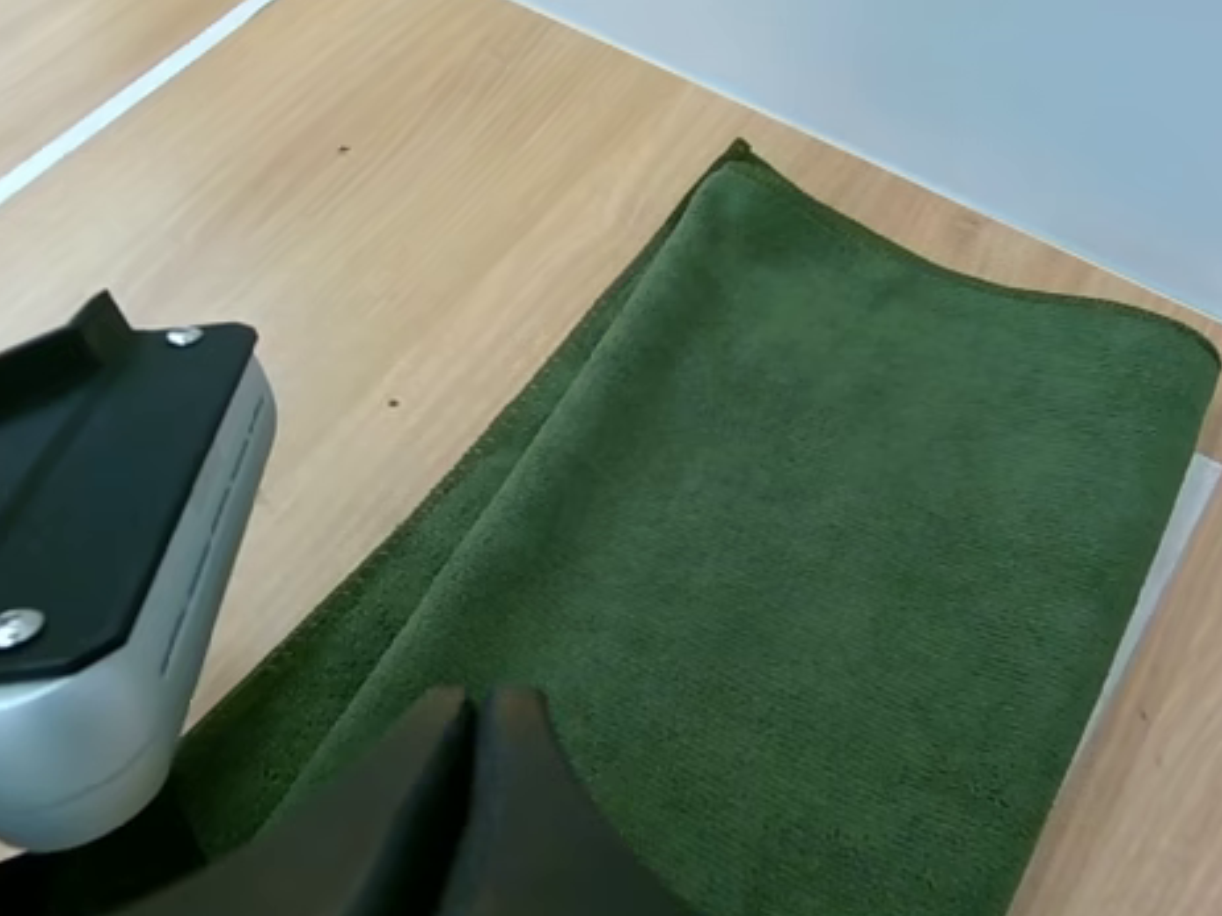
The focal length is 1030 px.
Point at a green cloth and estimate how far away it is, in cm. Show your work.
Location: (811, 526)
Edges: (444, 483), (1074, 742)
Span in the image = sqrt((1074 - 444)**2 + (742 - 483)**2) = 681 px
Physical span ~ 20.2 cm
Depth = focal length * physical span / span in the image = 1030 * 20.2 / 681 = 30.6 cm
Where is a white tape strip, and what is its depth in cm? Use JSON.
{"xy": [172, 64], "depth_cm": 45.6}
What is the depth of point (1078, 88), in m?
0.333
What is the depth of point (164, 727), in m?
0.145
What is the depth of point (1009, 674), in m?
0.290
